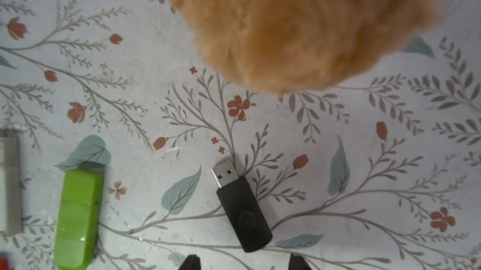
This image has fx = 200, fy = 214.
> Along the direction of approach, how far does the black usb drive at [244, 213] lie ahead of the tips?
roughly 1.0 in
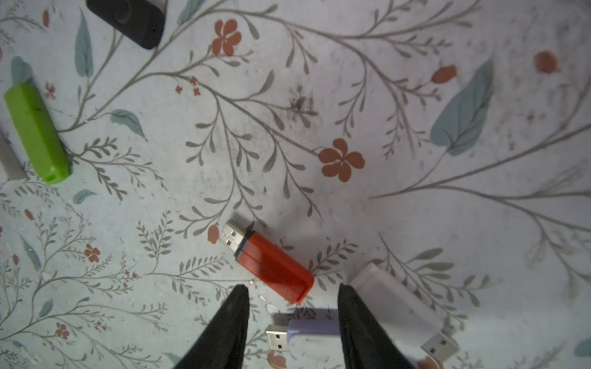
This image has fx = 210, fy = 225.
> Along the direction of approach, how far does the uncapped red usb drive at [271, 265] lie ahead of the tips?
roughly 0.5 in
